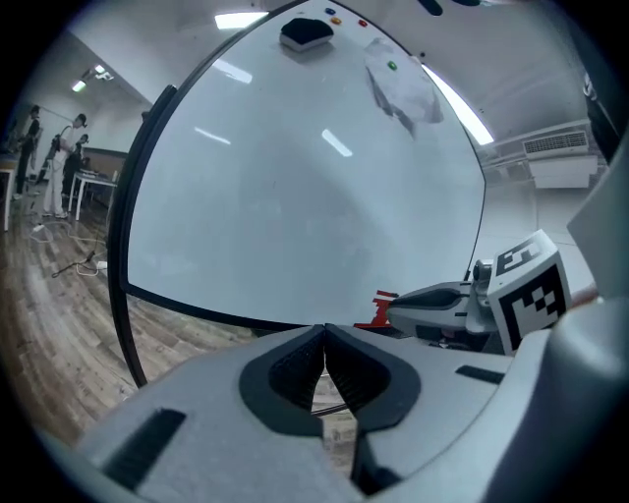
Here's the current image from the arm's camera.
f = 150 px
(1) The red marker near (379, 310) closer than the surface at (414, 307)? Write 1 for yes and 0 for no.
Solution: 0
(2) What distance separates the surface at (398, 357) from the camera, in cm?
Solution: ~5.4 centimeters
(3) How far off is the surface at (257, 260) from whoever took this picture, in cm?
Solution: ~21.0 centimeters
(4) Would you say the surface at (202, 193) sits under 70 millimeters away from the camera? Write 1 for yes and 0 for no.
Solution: 0
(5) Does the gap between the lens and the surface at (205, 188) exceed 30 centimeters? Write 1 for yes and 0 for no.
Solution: 0
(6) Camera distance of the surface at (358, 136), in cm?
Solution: ~22.2 centimeters
